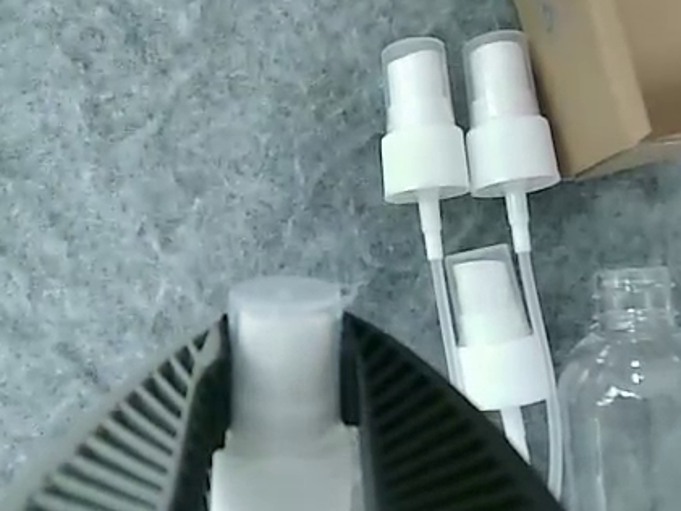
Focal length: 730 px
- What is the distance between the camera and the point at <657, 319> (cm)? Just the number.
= 21.2
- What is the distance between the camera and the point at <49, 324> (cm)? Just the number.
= 22.7
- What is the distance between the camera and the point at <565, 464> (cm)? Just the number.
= 21.3
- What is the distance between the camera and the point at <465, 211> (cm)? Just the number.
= 22.5
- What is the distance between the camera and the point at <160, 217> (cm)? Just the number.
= 22.7
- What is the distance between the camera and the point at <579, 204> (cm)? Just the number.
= 22.3
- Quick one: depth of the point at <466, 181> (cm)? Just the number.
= 21.2
